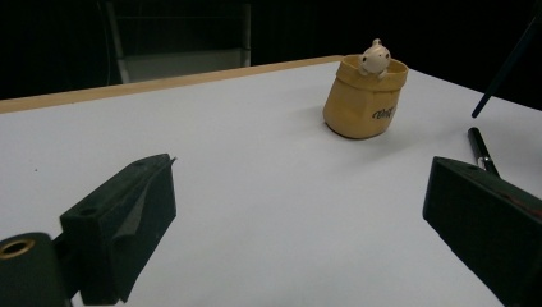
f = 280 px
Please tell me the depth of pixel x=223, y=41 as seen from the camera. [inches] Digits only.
68.8
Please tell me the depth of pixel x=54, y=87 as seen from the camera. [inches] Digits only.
54.5
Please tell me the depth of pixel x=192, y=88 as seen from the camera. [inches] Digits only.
16.3
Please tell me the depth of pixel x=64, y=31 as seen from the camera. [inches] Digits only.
53.7
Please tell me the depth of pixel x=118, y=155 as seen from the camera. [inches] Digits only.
10.6
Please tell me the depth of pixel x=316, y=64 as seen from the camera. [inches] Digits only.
22.5
